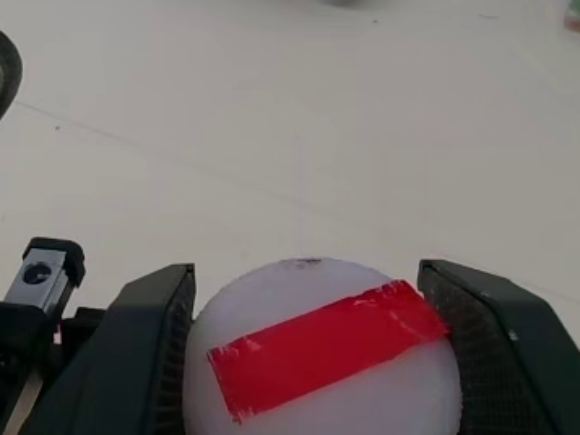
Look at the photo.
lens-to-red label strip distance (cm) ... 8.3
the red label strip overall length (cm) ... 3.0
